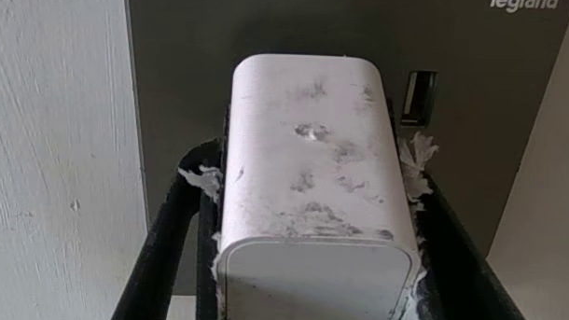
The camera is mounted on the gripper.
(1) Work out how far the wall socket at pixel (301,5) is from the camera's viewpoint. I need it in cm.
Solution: 11.8 centimetres
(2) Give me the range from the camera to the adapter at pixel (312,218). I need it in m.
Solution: 0.087 metres
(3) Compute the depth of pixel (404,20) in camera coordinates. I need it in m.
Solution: 0.120 metres
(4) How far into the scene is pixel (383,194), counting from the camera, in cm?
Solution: 9.2 centimetres
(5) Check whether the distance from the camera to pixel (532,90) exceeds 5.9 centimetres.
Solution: yep
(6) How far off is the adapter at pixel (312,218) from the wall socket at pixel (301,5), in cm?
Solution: 4.9 centimetres
